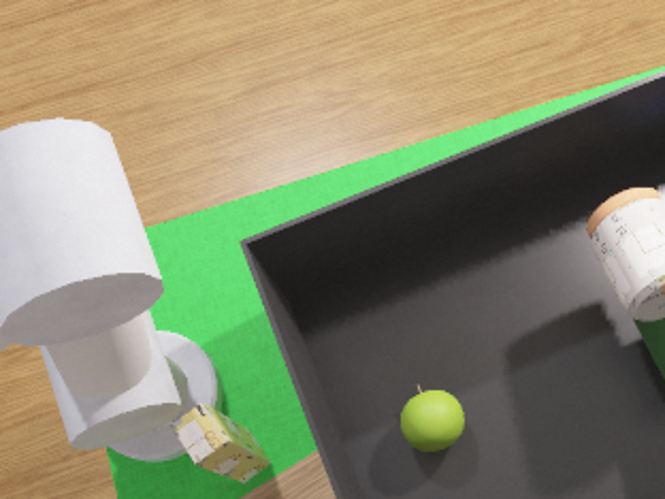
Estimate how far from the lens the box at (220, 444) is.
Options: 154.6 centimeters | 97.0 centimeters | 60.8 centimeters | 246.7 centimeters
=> 97.0 centimeters
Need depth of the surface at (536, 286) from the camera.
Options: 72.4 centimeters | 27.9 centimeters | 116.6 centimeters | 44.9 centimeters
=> 116.6 centimeters
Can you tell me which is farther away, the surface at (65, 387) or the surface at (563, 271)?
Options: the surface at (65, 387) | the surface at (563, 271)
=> the surface at (563, 271)
